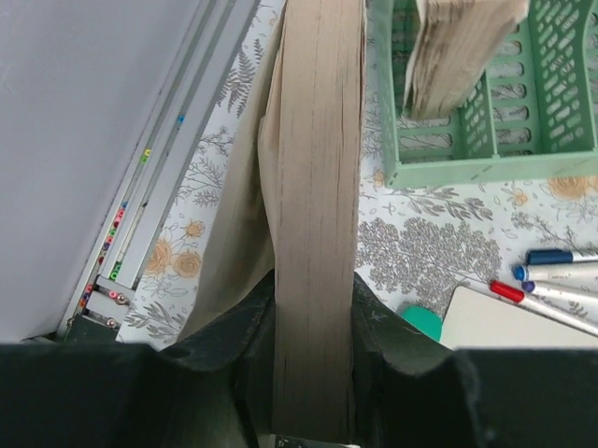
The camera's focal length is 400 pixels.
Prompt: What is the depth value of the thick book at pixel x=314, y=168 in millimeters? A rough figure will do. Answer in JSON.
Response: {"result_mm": 106}

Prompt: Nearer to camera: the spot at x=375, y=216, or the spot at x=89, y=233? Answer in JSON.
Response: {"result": "spot at x=375, y=216"}

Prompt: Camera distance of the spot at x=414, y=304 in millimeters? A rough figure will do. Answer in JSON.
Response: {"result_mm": 400}

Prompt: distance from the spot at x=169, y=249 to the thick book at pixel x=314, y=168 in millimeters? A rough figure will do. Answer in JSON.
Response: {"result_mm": 367}

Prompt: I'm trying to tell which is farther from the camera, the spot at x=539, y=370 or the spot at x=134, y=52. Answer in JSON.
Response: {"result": "spot at x=134, y=52"}

